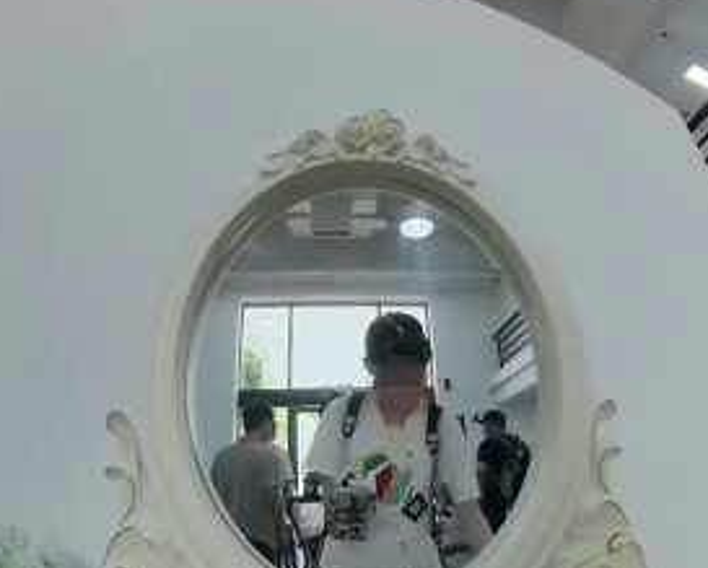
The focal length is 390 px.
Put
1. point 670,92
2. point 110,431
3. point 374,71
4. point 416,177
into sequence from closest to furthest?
point 110,431
point 416,177
point 374,71
point 670,92

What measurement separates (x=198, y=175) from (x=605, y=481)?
695 millimetres

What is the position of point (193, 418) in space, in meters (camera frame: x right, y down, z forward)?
(-0.193, 0.151, 0.428)

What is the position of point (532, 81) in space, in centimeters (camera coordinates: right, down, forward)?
(37.4, -46.2, 79.3)

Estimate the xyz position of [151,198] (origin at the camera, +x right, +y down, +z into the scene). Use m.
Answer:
(-0.288, -0.130, 0.549)

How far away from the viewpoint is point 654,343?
49.5 centimetres

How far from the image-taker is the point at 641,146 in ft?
2.534

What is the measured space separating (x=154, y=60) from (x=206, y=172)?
35.6 cm

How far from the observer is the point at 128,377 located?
16.74 inches

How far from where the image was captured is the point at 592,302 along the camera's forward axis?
1.669 feet

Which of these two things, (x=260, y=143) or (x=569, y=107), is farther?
(x=569, y=107)

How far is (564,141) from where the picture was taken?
697 mm

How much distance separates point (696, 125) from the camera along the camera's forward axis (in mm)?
2690

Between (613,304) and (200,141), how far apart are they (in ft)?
2.210

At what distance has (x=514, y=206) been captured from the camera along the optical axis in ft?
1.877

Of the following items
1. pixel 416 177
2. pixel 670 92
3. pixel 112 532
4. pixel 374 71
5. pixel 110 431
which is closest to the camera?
pixel 112 532

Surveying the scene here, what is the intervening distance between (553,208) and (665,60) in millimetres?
4774

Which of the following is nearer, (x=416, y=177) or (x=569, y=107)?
(x=416, y=177)

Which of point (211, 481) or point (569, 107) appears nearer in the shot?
point (211, 481)

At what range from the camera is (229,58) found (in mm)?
711

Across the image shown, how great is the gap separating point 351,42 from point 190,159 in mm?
411

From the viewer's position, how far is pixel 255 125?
2.019 ft

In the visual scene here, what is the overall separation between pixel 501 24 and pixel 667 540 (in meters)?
1.178
